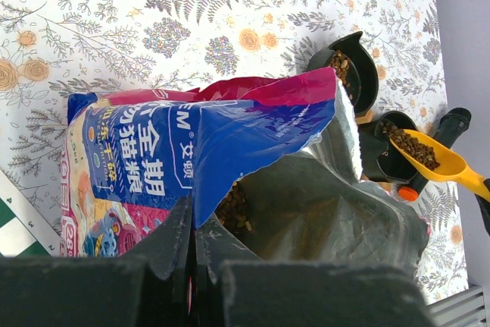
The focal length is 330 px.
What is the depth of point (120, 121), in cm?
22.3
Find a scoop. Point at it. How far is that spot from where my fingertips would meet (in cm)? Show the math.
Where the fingertips would meet: pixel (192, 203), depth ≈ 14.9 cm
Scoop: pixel (454, 170), depth ≈ 52.6 cm
Forward = object depth - fingertip depth = 52.6 - 14.9 = 37.7 cm
Right of the fingertips ≈ 42.1 cm
Down from the fingertips ≈ -0.6 cm
Distance = √(forward² + right² + down²) = √(37.7² + 42.1² + (-0.6)²) = 56.5 cm
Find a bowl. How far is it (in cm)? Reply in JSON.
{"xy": [362, 79], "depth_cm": 56.9}
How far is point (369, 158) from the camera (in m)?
0.558
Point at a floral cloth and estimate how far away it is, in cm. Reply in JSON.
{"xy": [12, 42], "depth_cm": 39.0}
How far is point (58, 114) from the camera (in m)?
0.406
